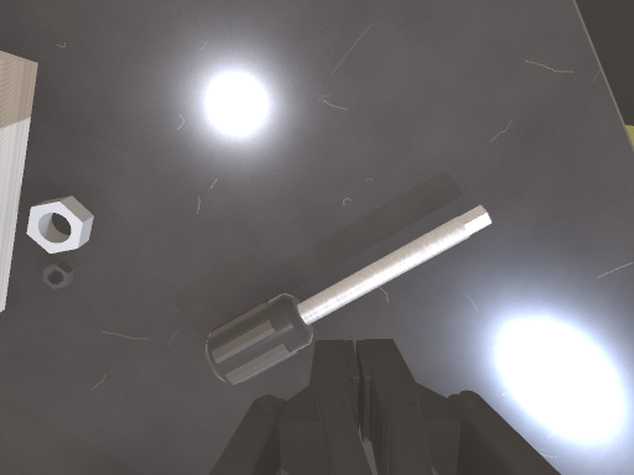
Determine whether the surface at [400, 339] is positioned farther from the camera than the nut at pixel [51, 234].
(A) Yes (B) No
(A) Yes
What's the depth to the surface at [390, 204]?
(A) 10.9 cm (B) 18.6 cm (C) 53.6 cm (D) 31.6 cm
(B) 18.6 cm
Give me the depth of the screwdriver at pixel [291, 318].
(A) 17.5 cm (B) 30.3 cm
(A) 17.5 cm
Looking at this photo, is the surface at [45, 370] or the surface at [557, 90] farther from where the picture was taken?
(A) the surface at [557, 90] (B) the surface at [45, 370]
(B) the surface at [45, 370]
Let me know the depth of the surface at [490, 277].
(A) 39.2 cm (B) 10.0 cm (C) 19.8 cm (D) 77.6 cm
(C) 19.8 cm
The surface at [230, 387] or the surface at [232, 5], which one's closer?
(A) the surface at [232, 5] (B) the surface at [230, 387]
(A) the surface at [232, 5]
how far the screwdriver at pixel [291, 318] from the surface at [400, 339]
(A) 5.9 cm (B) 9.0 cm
(A) 5.9 cm
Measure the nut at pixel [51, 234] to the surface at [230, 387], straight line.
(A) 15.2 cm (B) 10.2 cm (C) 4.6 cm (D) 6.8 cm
(B) 10.2 cm
